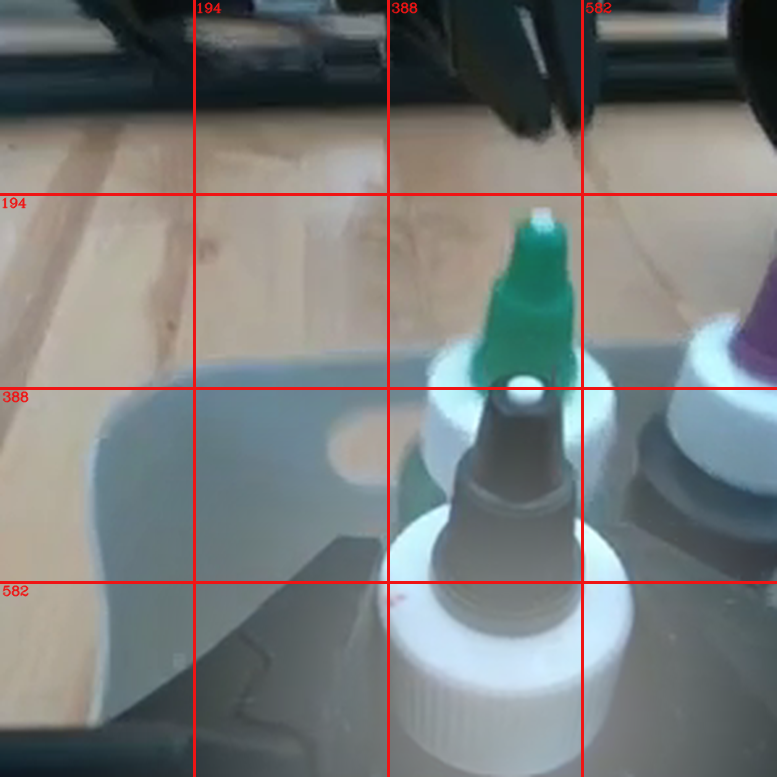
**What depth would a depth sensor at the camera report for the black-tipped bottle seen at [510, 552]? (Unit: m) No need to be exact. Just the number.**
0.08

